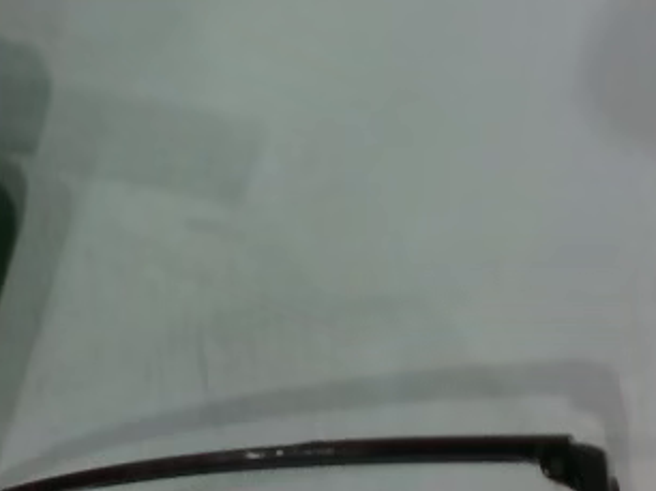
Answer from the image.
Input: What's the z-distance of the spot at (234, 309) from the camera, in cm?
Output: Depth: 26.3 cm.
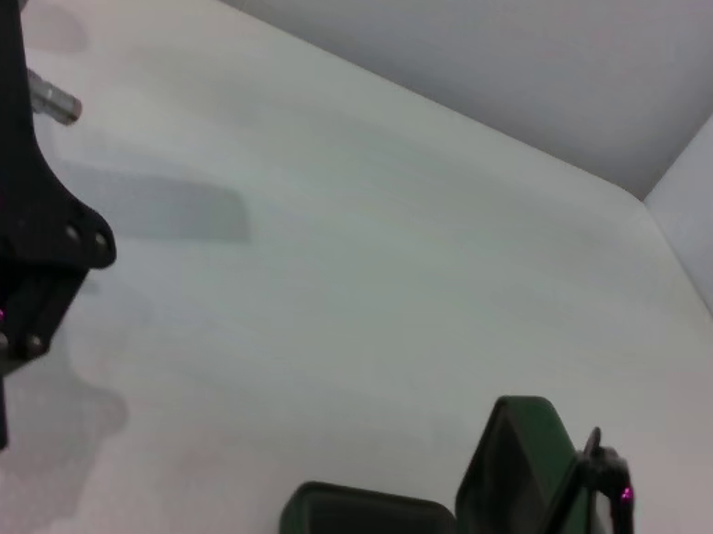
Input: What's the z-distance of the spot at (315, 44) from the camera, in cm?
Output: Depth: 73.7 cm.
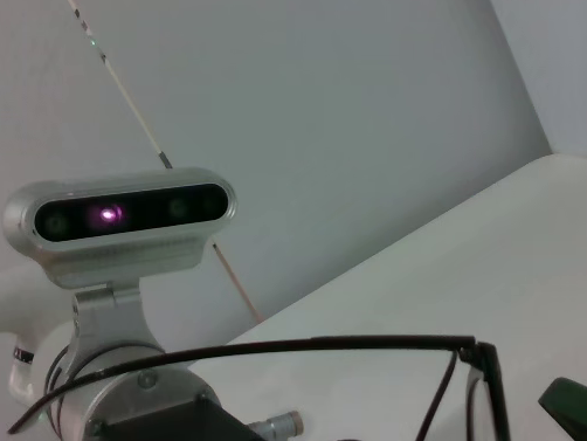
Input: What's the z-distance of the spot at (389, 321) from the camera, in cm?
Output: Depth: 63.9 cm.
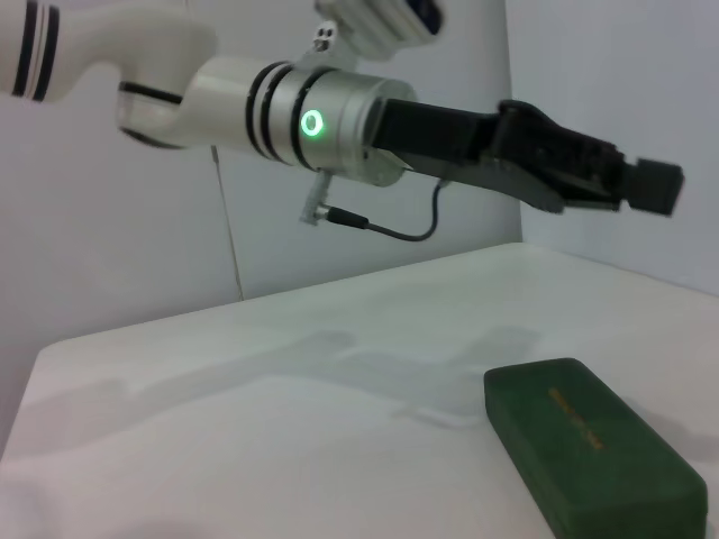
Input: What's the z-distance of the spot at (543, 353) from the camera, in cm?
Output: Depth: 56.4 cm.
